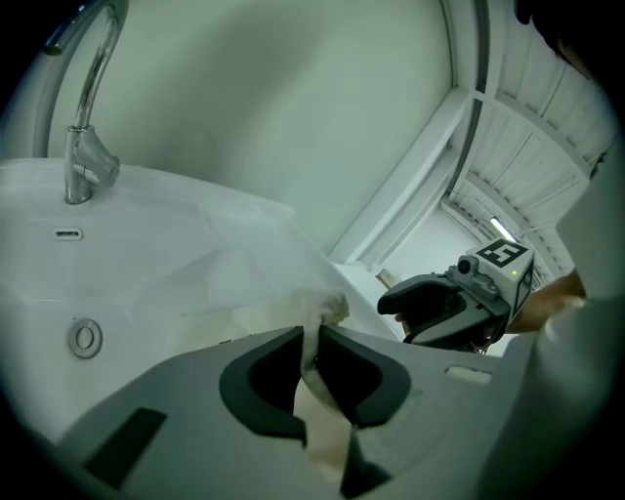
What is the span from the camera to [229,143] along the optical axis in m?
0.333

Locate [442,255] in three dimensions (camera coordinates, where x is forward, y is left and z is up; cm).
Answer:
(275.2, -300.1, -10.4)

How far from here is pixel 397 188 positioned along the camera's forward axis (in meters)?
1.006

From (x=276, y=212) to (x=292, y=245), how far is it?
4.76 inches

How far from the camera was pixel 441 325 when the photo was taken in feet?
0.332

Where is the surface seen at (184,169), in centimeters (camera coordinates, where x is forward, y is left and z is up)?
(29.9, 35.4, 22.5)

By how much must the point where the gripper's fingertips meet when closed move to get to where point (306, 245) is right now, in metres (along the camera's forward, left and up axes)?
(0.309, 0.027, 0.068)

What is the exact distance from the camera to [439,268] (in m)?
2.789

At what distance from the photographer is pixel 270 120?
35.0cm

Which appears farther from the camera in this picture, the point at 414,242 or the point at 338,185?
the point at 414,242

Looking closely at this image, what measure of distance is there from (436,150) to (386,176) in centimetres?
51.3

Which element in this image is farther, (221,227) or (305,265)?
(305,265)

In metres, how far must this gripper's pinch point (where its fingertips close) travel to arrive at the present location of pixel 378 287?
1.483

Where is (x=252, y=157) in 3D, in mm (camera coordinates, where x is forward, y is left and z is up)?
(405, 191, 297)

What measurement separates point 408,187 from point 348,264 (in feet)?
2.728

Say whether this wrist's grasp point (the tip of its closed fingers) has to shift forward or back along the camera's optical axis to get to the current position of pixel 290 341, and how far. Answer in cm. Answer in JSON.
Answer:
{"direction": "back", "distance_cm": 2.7}

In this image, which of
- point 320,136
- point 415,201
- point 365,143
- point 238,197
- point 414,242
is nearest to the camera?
point 238,197

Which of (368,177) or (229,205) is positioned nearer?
(229,205)

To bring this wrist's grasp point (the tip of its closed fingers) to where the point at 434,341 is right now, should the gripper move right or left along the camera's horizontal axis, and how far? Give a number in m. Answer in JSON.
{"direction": "right", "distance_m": 0.094}

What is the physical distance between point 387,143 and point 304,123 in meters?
0.627

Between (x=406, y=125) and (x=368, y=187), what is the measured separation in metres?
0.521

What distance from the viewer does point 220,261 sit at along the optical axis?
0.263 meters

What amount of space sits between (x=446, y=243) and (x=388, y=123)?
3428mm

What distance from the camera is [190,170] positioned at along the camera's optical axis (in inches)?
12.35

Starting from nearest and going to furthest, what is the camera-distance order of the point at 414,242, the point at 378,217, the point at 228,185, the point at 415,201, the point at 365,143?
the point at 228,185 → the point at 365,143 → the point at 378,217 → the point at 415,201 → the point at 414,242

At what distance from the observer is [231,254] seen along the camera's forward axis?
0.282m

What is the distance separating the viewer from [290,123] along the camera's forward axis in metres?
0.390
